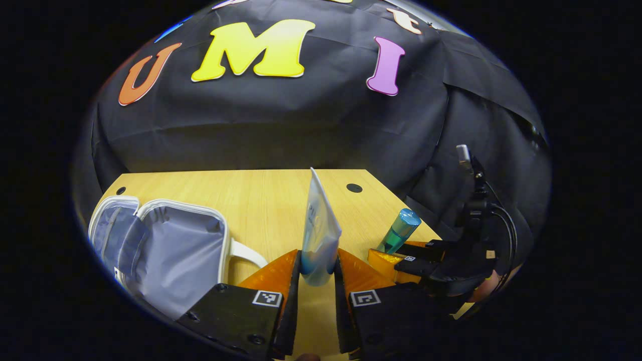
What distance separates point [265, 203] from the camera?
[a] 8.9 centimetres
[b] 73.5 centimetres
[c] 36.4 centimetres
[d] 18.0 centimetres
[c]
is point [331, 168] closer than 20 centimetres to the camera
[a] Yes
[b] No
[b]
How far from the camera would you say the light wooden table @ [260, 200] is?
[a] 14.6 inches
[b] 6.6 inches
[a]
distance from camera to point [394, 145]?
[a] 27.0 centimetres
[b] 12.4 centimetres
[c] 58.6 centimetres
[c]
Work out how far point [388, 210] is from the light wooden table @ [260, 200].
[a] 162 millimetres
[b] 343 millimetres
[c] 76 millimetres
[b]
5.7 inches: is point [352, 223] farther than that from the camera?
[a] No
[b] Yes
[b]
